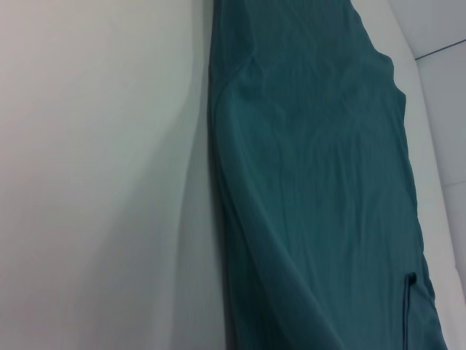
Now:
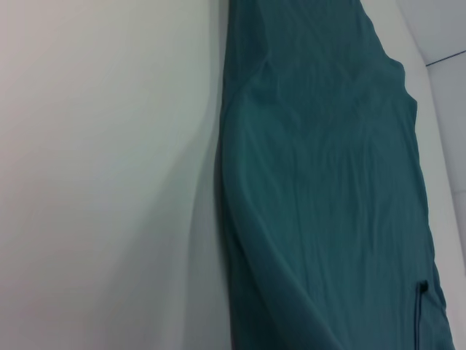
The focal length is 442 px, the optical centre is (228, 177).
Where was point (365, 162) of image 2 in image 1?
[353, 157]
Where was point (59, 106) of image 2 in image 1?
[41, 105]
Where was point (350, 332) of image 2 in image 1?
[338, 325]
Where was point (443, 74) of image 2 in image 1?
[432, 67]
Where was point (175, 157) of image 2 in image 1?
[161, 154]
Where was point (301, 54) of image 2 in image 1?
[288, 49]
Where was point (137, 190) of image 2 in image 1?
[122, 187]
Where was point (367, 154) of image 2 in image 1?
[355, 149]
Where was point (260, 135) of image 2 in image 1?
[247, 131]
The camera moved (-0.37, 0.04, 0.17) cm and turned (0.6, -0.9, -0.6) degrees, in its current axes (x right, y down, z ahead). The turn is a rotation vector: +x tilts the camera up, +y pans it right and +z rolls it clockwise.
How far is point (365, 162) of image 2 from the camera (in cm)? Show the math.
Same point in image 1: (353, 157)
Lens distortion: small
With the camera's turn undone = (353, 157) rotated by (-0.6, 0.9, 0.6) degrees = (361, 163)
Shift in x = 361 - 365 = -4 px, too small to triangulate
Depth by eye ≈ 47.9 cm
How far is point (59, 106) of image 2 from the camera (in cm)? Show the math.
Same point in image 1: (41, 105)
Lens distortion: small
With the camera's turn undone = (41, 105) rotated by (-0.6, 0.9, 0.6) degrees = (50, 108)
Shift in x = 50 - 59 = -9 px, too small to triangulate
Depth by eye ≈ 16.9 cm
